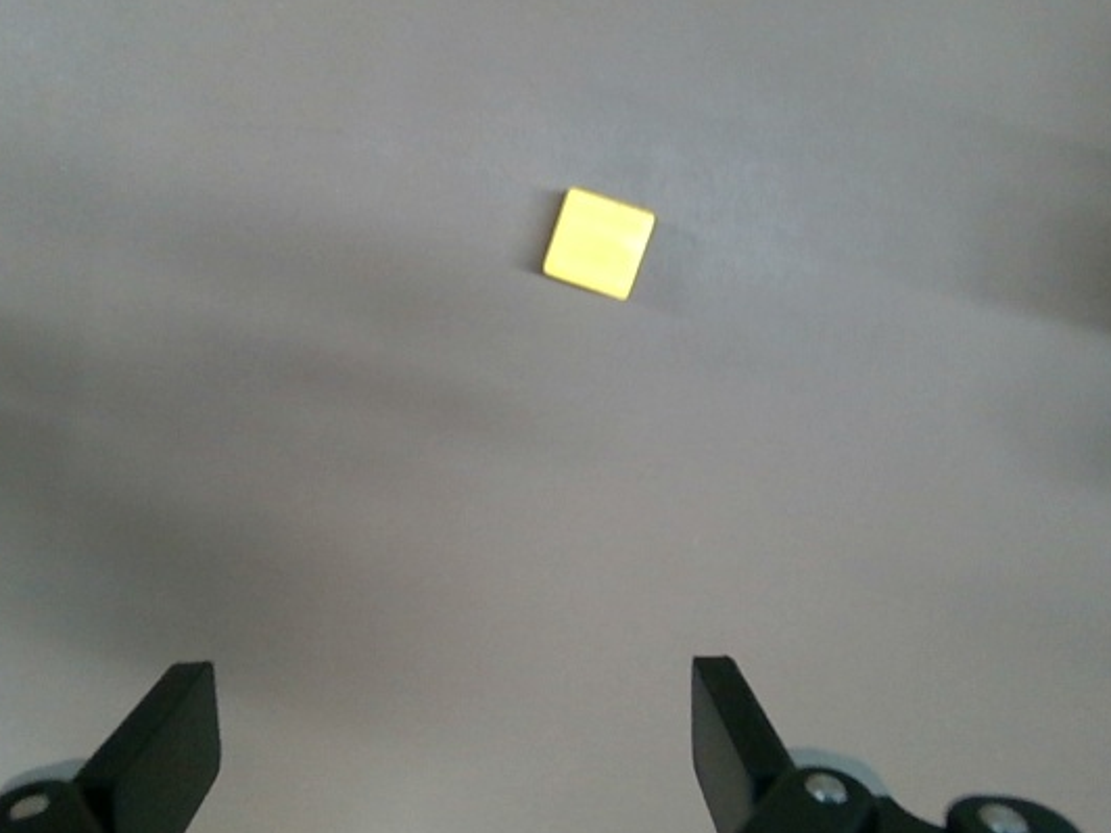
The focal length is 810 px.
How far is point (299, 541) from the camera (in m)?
0.53
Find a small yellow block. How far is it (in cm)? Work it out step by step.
Pixel: (596, 243)
Opposite edges: (549, 227), (643, 258)
Size in the image = sqrt((643 - 549)^2 + (258 - 227)^2) = 99 px
True size ≈ 5.4 cm
Depth = focal length * true size / size in the image = 810 * 5.4 / 99 = 44.2 cm
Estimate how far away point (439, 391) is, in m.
0.51
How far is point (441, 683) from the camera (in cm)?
54.7
